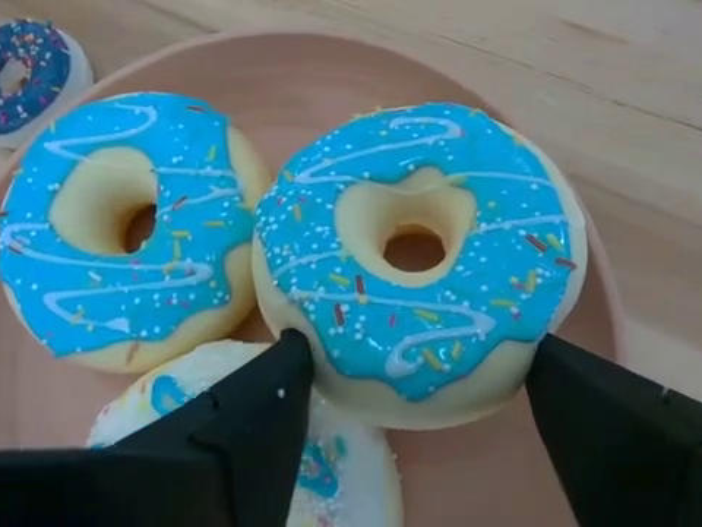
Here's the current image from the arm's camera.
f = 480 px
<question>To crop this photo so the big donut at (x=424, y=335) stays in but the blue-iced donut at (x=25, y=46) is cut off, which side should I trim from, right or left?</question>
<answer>left</answer>
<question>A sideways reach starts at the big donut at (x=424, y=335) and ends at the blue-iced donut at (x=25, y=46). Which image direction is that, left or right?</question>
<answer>left</answer>
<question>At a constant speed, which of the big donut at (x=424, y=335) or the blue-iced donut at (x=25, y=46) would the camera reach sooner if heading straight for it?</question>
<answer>the big donut</answer>
